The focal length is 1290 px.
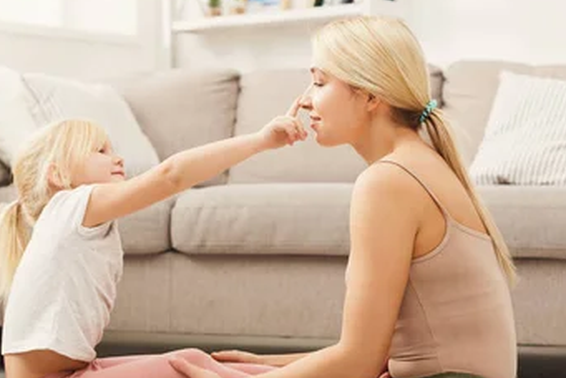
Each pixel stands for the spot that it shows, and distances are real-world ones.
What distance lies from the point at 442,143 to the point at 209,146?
1.19 ft

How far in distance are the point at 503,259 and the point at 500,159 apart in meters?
1.56

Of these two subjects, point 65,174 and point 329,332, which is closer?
point 65,174

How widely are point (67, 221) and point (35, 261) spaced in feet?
0.28

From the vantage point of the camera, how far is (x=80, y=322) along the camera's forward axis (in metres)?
2.08

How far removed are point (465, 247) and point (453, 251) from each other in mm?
20

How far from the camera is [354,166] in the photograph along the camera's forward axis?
12.6ft

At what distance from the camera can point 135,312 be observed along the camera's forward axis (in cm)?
339

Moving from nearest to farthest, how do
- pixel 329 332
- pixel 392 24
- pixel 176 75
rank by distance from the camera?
pixel 392 24 → pixel 329 332 → pixel 176 75

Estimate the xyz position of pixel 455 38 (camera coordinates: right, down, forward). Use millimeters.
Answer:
(612, -533, 4634)

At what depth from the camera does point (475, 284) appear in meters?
1.88

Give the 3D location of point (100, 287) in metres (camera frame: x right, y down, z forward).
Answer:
(-0.30, 0.16, 2.11)

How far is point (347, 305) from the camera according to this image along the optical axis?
1.84 m

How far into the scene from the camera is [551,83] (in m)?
3.64

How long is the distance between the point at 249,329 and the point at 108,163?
1.19 m

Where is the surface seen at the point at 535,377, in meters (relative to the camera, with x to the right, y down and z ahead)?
(0.66, 0.50, 3.41)

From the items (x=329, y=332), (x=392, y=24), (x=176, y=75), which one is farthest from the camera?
(x=176, y=75)

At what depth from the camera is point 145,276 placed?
3386 millimetres

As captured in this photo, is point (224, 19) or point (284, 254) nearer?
point (284, 254)

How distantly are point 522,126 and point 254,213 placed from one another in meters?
0.82

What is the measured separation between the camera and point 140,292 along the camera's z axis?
11.1ft

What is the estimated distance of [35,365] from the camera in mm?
2082

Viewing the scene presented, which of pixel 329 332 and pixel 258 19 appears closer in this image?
pixel 329 332
